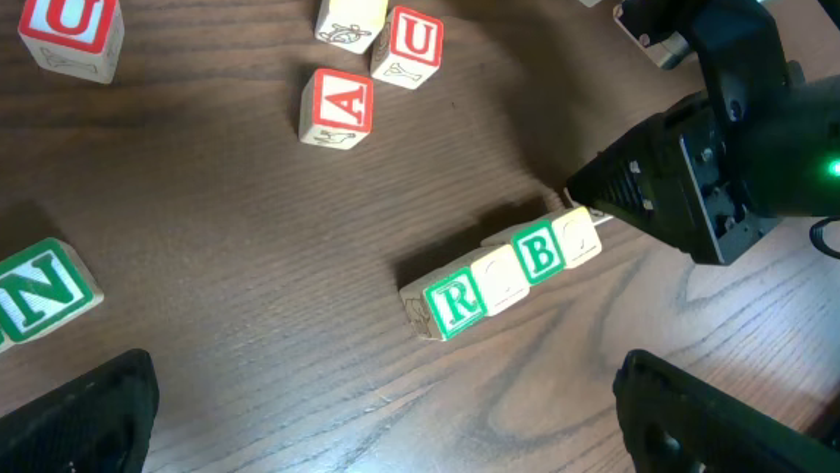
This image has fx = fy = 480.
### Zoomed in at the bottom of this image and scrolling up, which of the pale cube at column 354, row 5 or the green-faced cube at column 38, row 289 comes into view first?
the green-faced cube

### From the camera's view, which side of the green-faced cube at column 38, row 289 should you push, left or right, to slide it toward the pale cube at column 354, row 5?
left

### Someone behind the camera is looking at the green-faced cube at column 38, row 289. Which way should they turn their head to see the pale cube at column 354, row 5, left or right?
right

